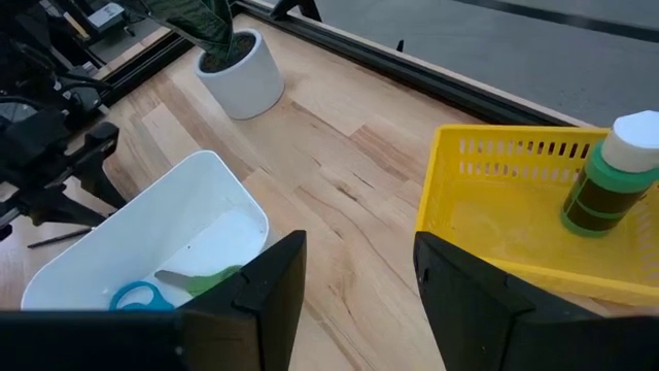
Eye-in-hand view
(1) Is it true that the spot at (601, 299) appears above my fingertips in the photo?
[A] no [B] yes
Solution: A
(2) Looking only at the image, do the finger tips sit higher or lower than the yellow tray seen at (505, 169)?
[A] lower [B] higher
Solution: A
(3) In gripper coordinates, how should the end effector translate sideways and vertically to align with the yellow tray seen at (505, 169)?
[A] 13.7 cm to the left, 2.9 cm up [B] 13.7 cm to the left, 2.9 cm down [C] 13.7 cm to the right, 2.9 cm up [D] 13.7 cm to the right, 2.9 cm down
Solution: D
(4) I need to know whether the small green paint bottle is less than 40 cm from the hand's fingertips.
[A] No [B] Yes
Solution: B
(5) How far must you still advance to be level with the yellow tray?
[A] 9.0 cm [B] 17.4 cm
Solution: B
